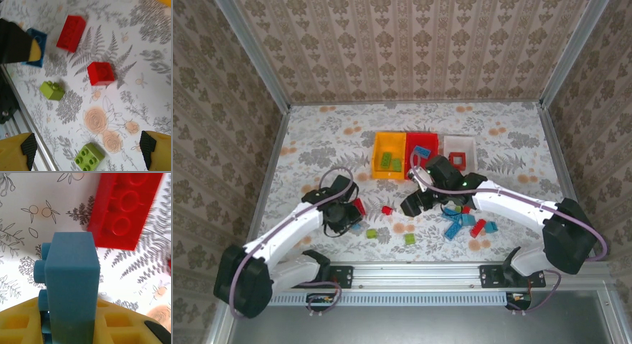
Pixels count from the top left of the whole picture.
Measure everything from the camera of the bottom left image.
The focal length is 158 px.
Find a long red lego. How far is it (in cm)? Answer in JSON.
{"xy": [126, 194], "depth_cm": 9.4}
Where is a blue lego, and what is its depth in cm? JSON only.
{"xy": [70, 275], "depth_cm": 5.4}
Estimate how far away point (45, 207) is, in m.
0.109
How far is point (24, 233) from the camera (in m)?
0.114
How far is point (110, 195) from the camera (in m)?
0.091
